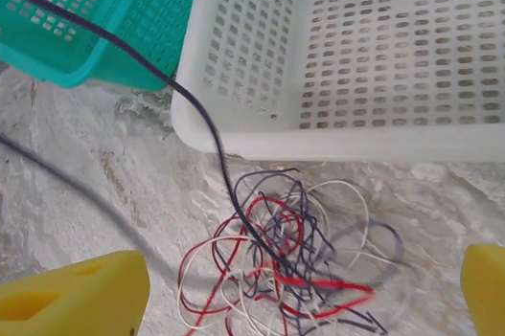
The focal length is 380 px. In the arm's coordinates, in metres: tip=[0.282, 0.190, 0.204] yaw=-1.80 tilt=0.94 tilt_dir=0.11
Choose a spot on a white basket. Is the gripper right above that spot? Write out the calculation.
White basket: at (368, 27)
Spot straight below the gripper: (419, 281)
Offset right in the picture: about -0.012 m
Offset up in the picture: about 0.202 m
Picture right, in the arm's axes = (cos(yaw), sin(yaw)) = (cos(-1.80), sin(-1.80)) = (-0.227, -0.974)
Picture up, in the arm's axes = (-sin(yaw), cos(yaw)) = (0.974, -0.227)
Move = offset right * picture right + offset up * picture up = -0.012 * (-0.227, -0.974) + 0.202 * (0.974, -0.227) = (0.199, -0.034) m
New position = tip + move = (0.282, 0.190) + (0.199, -0.034) = (0.481, 0.156) m
Distance to move = sqrt(0.199^2 + (-0.034)^2) = 0.202 m
Lined up (within 0.02 m)? 0.202 >= 0.02, so no
